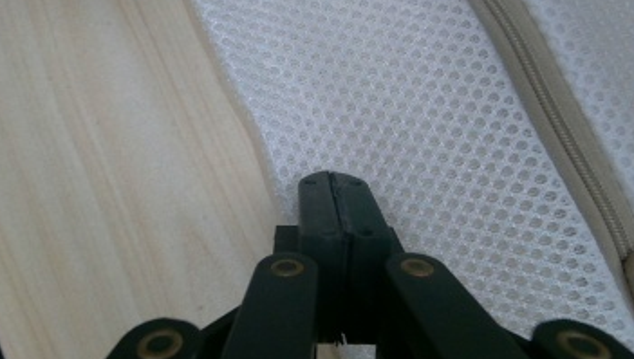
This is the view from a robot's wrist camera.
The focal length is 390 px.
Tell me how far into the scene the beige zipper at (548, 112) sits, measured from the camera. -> about 115 mm
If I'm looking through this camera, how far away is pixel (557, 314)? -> about 104 mm
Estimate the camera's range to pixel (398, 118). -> about 117 mm
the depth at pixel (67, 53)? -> about 122 mm
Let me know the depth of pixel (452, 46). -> about 118 mm
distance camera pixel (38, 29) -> about 123 mm
